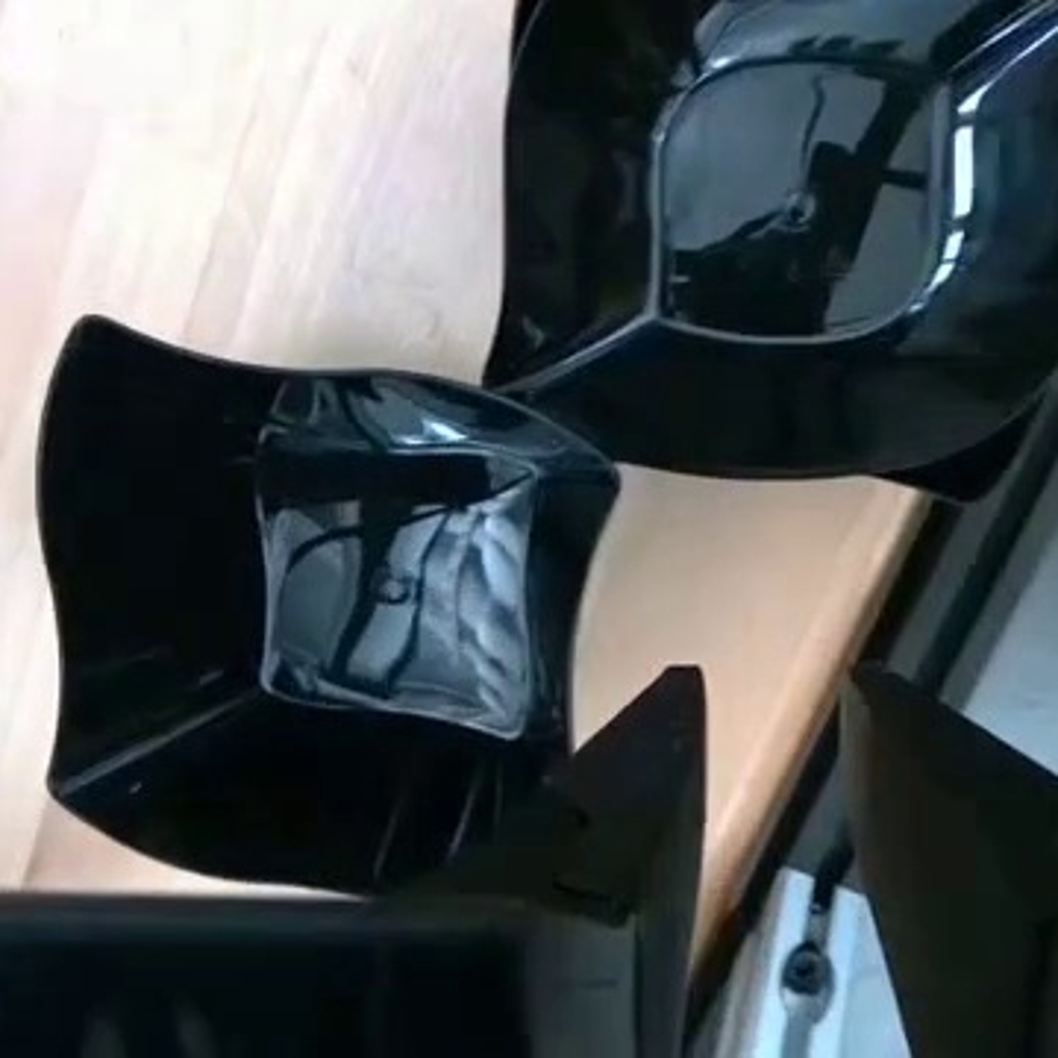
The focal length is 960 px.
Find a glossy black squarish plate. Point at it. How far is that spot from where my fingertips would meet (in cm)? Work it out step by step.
Where the fingertips would meet: pixel (743, 705), depth ≈ 11.0 cm
Glossy black squarish plate: pixel (324, 527), depth ≈ 16.1 cm
Ahead = object depth - fingertip depth = 16.1 - 11.0 = 5.1 cm
Right of the fingertips ≈ -6.6 cm
Down from the fingertips ≈ -2.1 cm
Total distance = √(ahead² + right² + down²) = √(5.1² + (-6.6)² + (-2.1)²) = 8.6 cm
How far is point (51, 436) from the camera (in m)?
0.136
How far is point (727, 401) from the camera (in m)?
0.150
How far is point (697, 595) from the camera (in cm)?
19.4
